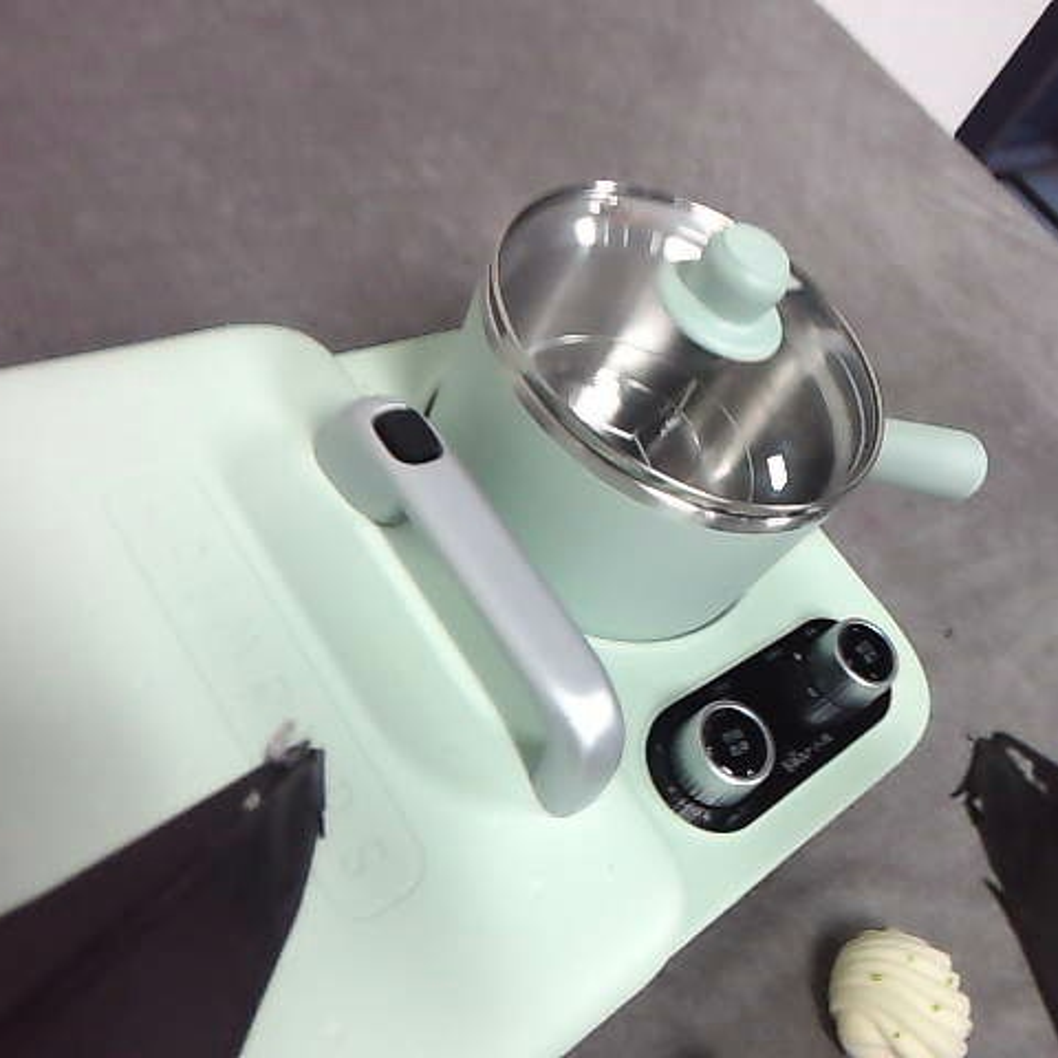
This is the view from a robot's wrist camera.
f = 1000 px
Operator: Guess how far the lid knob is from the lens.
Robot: It's 33.4 centimetres away.
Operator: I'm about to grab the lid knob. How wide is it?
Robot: I'd estimate 4.1 centimetres.
